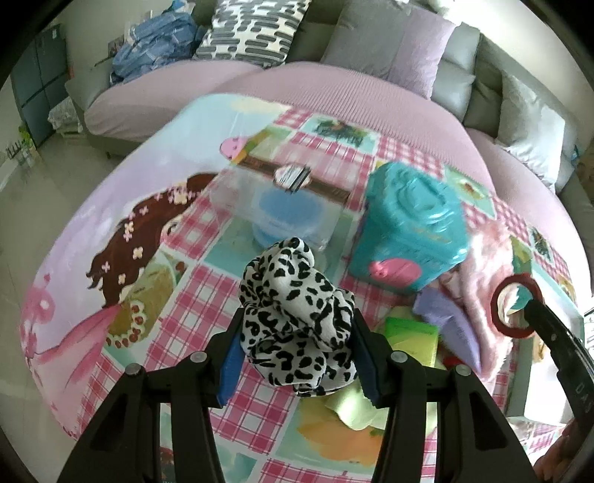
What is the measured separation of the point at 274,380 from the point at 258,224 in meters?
0.107

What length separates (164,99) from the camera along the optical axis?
0.469 m

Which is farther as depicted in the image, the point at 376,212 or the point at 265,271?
the point at 376,212

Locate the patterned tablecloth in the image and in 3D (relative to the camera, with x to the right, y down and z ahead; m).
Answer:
(178, 312), at (-0.097, 0.047, 0.168)

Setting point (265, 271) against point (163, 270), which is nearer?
point (265, 271)

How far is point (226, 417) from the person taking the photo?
13.2 centimetres

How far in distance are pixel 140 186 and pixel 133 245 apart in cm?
8.9

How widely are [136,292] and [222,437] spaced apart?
14.4 cm

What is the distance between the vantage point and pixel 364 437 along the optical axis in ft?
0.427

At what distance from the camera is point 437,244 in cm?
12.5

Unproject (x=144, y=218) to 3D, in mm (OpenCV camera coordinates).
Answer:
(-163, -40, 204)

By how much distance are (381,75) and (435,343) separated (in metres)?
0.818

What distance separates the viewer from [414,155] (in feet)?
1.047

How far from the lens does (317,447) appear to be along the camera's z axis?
126 mm

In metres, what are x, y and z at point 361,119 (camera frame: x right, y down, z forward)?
(0.126, -0.264, 0.375)

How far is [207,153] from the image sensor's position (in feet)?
0.875

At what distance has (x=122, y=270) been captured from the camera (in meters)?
0.177

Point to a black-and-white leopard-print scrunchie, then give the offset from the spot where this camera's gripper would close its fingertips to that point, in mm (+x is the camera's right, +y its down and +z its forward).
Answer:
[297, 312], offset (1, -12, -43)

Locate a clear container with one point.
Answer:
(275, 208)

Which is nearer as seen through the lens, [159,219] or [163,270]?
[163,270]
